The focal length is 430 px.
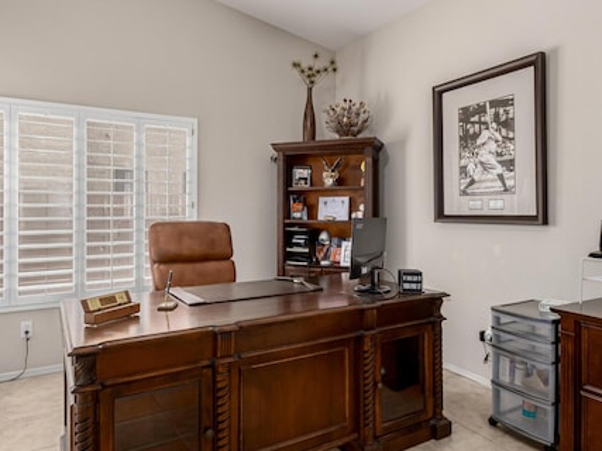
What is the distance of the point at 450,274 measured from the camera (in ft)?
11.1

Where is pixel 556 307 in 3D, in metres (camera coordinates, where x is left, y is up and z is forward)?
(-1.23, -0.40, 2.12)

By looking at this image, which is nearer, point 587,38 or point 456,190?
point 587,38

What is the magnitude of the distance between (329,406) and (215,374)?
0.63 m

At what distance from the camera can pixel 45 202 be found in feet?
10.8

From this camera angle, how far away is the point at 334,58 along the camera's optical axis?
15.1 feet

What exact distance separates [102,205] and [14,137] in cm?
77

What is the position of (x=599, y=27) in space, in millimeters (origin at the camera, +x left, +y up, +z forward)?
(-1657, 1100, 2377)

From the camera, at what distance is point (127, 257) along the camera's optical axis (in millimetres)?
3631

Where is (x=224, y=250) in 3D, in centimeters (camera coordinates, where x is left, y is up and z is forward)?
(51, -16, 291)

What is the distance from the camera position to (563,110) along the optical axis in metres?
2.57

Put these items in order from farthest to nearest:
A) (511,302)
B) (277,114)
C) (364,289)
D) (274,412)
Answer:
(277,114) → (511,302) → (364,289) → (274,412)

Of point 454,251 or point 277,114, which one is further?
point 277,114

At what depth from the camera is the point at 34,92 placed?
10.6 feet

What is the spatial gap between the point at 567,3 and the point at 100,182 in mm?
3464

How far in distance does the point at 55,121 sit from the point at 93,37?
77 centimetres

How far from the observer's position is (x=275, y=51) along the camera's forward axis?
4289 millimetres

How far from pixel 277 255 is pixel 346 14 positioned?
230 centimetres

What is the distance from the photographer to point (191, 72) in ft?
12.8

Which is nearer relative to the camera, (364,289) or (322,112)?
(364,289)

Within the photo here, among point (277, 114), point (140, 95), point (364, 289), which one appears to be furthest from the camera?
point (277, 114)

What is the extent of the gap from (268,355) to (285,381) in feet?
0.53

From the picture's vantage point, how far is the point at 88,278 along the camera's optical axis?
11.4ft
